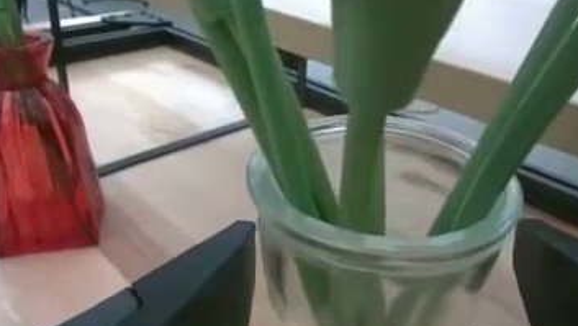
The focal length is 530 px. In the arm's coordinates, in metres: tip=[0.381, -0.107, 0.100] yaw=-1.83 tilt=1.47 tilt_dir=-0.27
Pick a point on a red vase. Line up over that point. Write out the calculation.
Red vase: at (36, 172)
Going straight down, the gripper lands at: (386, 237)
Error right in the image ≈ -0.158 m
Error up in the image ≈ 0.145 m
Image right, in the arm's axes = (cos(yaw), sin(yaw)) = (cos(-1.83), sin(-1.83)) = (-0.256, -0.967)
Image up, in the arm's axes = (-sin(yaw), cos(yaw)) = (0.967, -0.256)
Move = error right × image right + error up × image up = -0.158 × (-0.256, -0.967) + 0.145 × (0.967, -0.256) = (0.181, 0.116) m
New position = tip + move = (0.381, -0.107) + (0.181, 0.116) = (0.562, 0.009) m
Length of the move = √(0.181² + 0.116²) = 0.215 m
Lined up before moving (within 0.02 m)? 0.215 ≥ 0.02, so no
